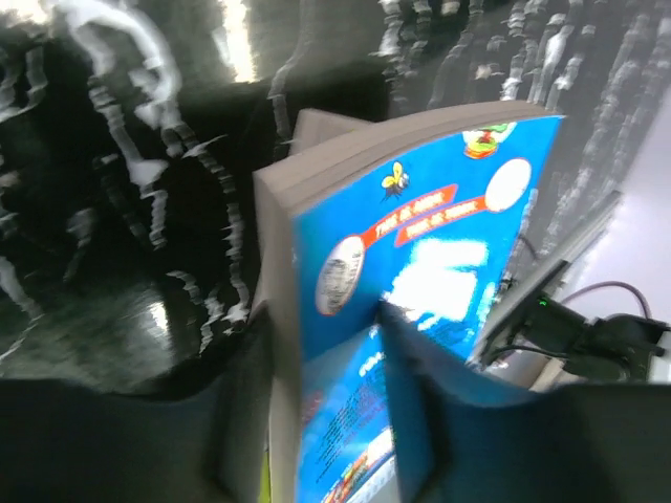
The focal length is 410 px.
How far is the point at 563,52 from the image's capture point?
260 mm

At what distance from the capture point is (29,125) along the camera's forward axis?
0.09 m

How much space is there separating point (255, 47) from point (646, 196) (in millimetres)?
741

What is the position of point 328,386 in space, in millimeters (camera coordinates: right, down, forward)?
(-3, 45, 141)

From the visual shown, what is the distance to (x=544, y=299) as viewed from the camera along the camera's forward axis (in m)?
0.52

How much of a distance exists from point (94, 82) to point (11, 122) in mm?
19

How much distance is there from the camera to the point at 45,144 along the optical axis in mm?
92

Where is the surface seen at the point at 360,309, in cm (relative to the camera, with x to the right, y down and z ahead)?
(0.7, 1.7, 13.0)

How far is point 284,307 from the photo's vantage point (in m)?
0.12

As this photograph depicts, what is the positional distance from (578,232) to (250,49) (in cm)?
58.8

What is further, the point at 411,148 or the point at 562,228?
the point at 562,228

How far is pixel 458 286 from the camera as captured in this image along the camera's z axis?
166 millimetres

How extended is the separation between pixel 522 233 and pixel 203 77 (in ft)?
1.13

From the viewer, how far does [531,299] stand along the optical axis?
0.50m

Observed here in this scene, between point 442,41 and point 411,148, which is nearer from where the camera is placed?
point 411,148

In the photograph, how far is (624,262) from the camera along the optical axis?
728mm

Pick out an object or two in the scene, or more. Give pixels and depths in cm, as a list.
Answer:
- blue book (440, 231): 13.7 cm

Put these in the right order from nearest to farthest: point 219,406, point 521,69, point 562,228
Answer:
point 219,406
point 521,69
point 562,228
